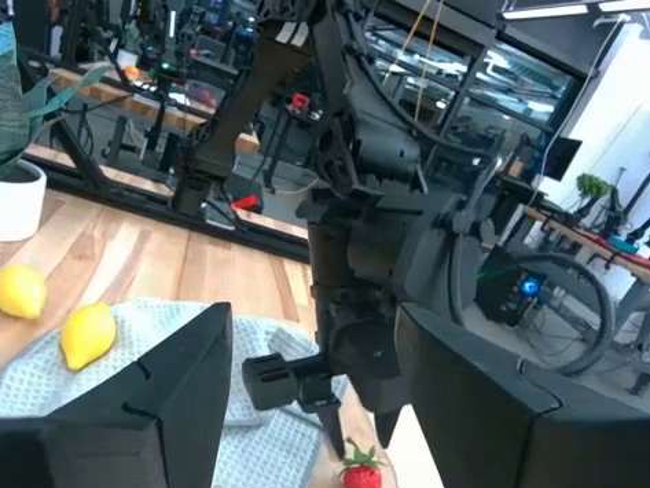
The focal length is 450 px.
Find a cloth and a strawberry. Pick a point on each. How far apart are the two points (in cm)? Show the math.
Cloth: at (268, 447), depth ≈ 38.3 cm
Strawberry: at (355, 474), depth ≈ 37.6 cm
Gap in the image plane ≈ 7.6 cm
Depth gap = 38.3 - 37.6 = 0.7 cm
Total distance = sqrt(gap in the image plane^2 + depth gap^2) = sqrt(7.6^2 + 0.7^2) = 7.6 cm
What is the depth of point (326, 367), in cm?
32.4
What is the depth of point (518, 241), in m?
3.678
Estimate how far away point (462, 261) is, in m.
0.255
